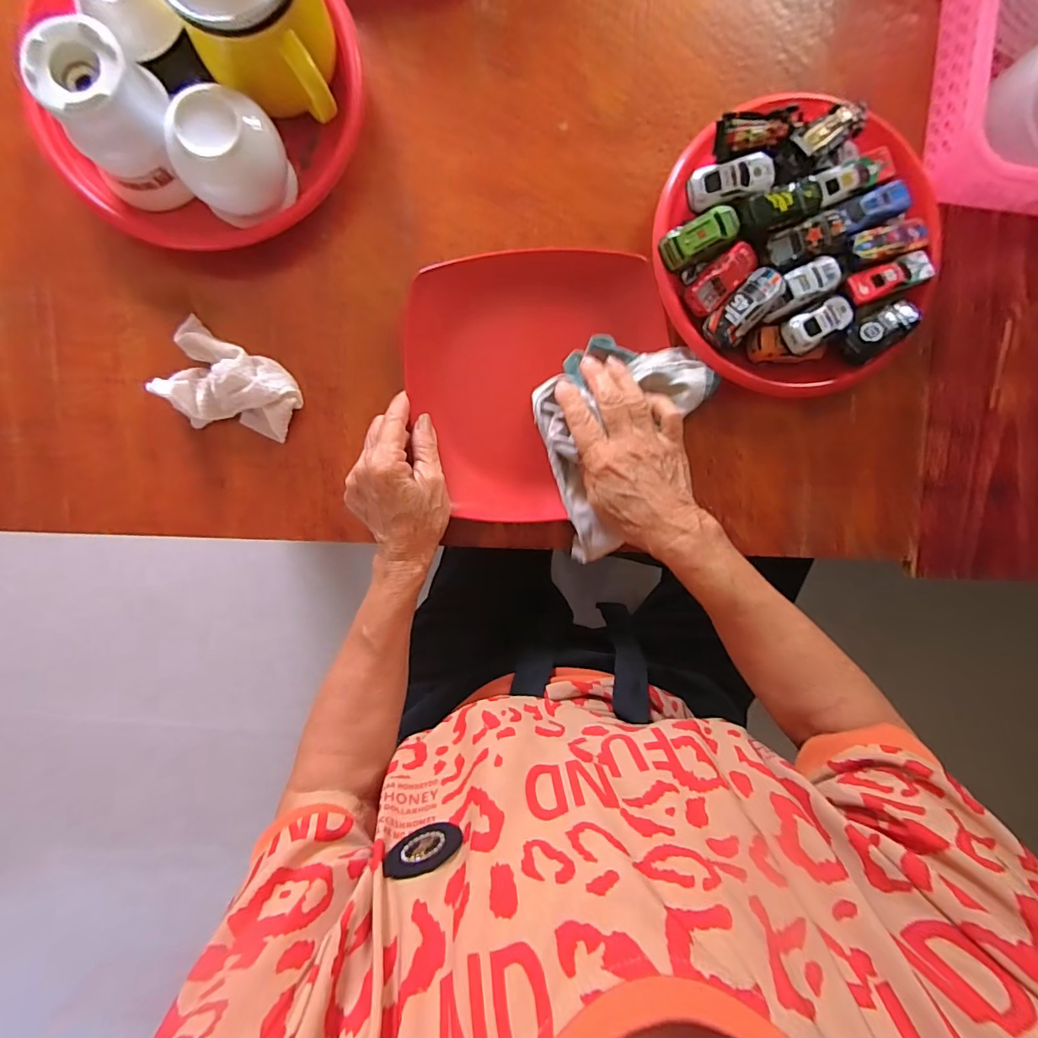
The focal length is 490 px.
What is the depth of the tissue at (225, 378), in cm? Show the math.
Edge pixels: (174, 334), (302, 407)
True size ≈ 11.4 cm
Size in pixels = √((302 - 174)² + (407 - 334)²) = 147 px
Distance = focal length × true size / size in pixels = 490 × 11.4 / 147 = 38.0 cm
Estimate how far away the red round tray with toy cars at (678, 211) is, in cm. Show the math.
Edge pixels: (797, 92), (797, 399)
True size ≈ 24.3 cm
Size in pixels = 399 - 92 = 307 px
Distance = focal length × true size / size in pixels = 490 × 24.3 / 307 = 38.8 cm
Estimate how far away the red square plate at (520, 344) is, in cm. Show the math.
Edge pixels: (536, 249), (536, 523)
True size ≈ 22.0 cm
Size in pixels = 523 - 249 = 274 px
Distance = focal length × true size / size in pixels = 490 × 22.0 / 274 = 39.3 cm
